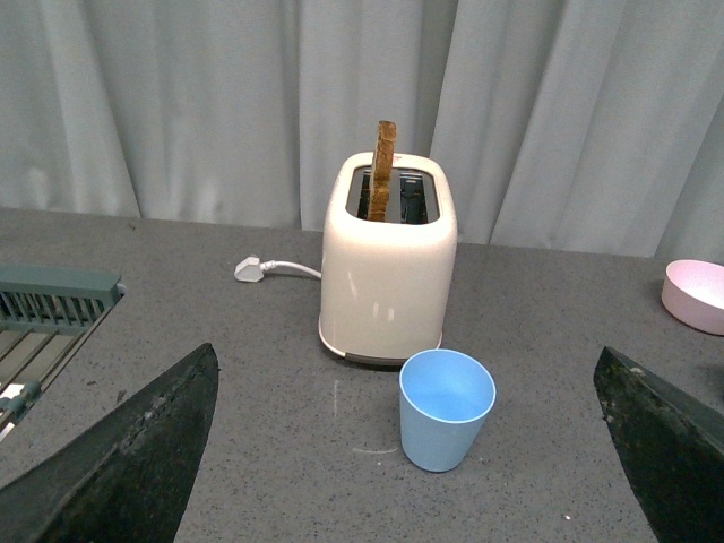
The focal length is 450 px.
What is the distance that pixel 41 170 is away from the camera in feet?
2.368

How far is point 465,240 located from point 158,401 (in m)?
0.685

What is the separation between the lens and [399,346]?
460mm

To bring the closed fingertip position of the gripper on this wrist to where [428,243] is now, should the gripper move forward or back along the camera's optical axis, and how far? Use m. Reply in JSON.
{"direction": "forward", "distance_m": 0.303}

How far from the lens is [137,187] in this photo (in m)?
0.731

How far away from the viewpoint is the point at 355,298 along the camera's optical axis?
1.423ft

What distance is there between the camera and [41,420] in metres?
0.412

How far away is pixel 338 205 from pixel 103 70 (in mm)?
451

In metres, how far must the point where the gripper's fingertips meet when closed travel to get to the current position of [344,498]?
0.308

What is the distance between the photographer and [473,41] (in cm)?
56.1

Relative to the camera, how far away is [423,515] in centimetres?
35.7

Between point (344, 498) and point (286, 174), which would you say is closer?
point (344, 498)

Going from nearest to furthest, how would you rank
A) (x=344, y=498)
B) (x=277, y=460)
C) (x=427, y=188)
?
(x=344, y=498) → (x=277, y=460) → (x=427, y=188)

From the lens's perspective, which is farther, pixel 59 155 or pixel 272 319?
pixel 59 155

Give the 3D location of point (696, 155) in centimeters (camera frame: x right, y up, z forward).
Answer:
(47.4, 17.4, 63.4)

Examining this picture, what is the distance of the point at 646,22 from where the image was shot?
1.789 feet

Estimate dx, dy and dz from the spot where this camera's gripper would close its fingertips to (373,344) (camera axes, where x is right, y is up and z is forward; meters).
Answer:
(0.002, -0.049, 0.356)

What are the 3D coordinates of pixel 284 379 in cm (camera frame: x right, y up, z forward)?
(-7.9, -10.4, 46.5)

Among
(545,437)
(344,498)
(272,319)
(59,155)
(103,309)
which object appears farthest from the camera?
(59,155)

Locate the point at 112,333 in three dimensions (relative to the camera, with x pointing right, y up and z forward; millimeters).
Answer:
(-285, -63, 513)

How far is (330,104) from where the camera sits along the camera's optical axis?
2.057 feet

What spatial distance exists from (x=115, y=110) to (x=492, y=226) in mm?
596

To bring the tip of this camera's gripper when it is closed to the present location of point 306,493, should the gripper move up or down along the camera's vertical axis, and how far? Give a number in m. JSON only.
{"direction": "down", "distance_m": 0.157}

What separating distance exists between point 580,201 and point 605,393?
26.16 inches

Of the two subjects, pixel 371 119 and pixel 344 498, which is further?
pixel 371 119

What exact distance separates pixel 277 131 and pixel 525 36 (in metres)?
0.356

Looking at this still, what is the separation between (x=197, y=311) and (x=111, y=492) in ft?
1.688
